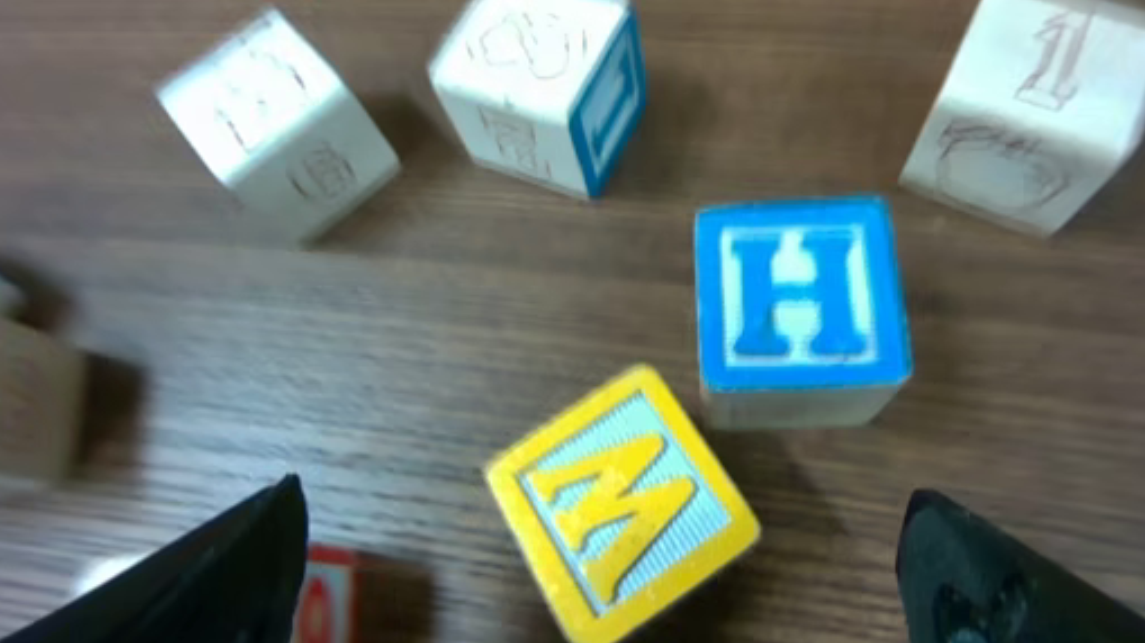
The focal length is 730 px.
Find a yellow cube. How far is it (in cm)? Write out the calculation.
Position in the image: (633, 520)
Endpoints: (554, 418), (676, 599)
Span in the image = √((676 − 554)² + (599 − 418)²) = 218 px
Physical span ≈ 3.2 cm
Distance from the camera = focal length × physical span ÷ span in the image = 730 × 3.2 ÷ 218 = 10.7 cm
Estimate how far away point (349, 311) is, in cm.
16.2
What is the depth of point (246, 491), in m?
0.15
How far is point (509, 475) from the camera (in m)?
0.11
